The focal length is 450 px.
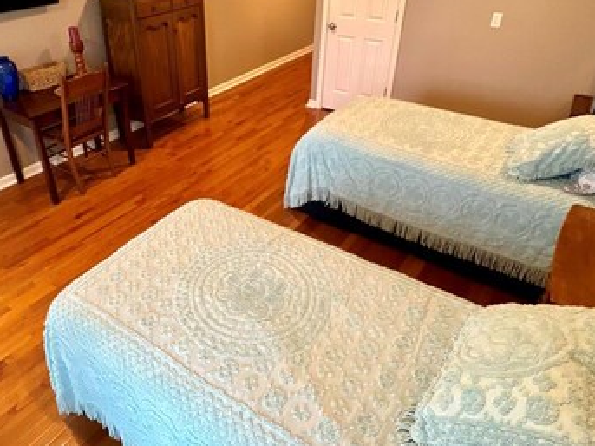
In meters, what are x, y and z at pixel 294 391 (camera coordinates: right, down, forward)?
(-0.02, 0.46, 1.33)

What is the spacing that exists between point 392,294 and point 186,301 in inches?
28.2

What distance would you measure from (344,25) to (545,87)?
1704 mm

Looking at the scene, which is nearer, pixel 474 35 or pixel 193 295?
pixel 193 295

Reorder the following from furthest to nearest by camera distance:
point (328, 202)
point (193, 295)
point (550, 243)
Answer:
1. point (328, 202)
2. point (550, 243)
3. point (193, 295)

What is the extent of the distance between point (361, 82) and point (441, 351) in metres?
3.31

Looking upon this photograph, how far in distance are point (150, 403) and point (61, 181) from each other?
250 centimetres

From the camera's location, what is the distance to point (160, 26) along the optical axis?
3.43 meters

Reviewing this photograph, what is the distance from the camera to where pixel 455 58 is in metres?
3.77

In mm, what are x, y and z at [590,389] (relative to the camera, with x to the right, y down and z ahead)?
(634, 357, 1142)

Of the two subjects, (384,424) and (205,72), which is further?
(205,72)

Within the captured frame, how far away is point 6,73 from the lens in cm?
274

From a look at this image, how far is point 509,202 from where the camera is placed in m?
2.36

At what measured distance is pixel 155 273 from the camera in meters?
1.64

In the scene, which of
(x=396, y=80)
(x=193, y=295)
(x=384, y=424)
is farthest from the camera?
(x=396, y=80)

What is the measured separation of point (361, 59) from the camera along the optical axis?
164 inches

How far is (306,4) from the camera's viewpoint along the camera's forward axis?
19.4ft

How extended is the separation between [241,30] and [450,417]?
4.73 m

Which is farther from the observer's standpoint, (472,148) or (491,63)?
(491,63)

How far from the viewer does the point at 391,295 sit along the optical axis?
5.43ft

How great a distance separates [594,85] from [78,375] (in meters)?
3.75

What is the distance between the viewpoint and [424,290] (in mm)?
1698

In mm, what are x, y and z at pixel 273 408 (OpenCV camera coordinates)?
(-78, 496, 1291)
